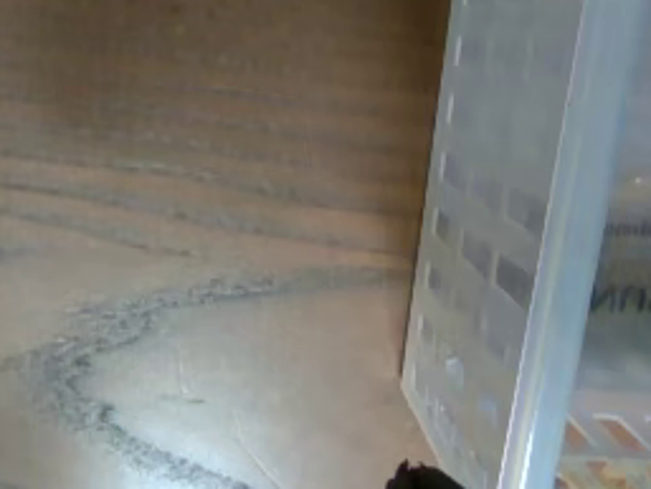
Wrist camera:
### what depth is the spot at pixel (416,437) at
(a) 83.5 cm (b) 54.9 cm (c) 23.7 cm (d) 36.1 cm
(c) 23.7 cm

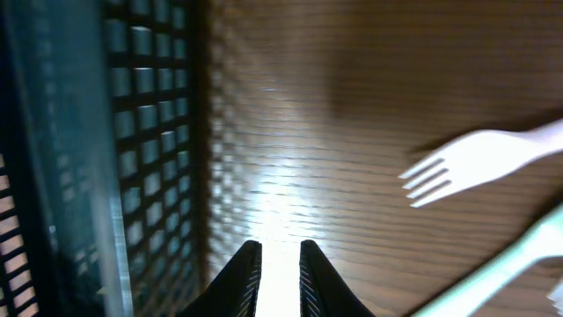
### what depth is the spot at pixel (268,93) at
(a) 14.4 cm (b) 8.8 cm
(a) 14.4 cm

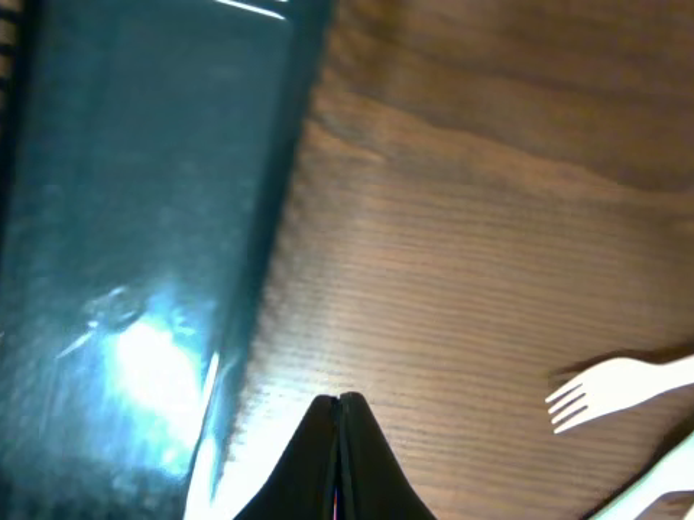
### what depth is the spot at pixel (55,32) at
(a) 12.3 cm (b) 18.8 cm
(b) 18.8 cm

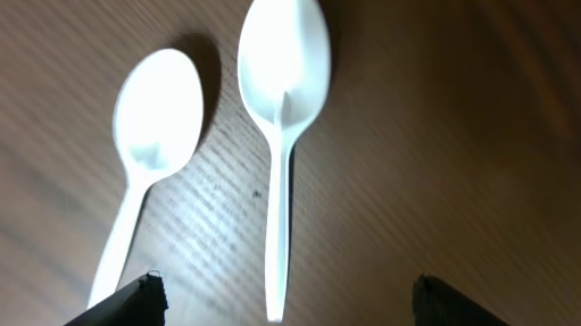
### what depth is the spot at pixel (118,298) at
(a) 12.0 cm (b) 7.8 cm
(b) 7.8 cm

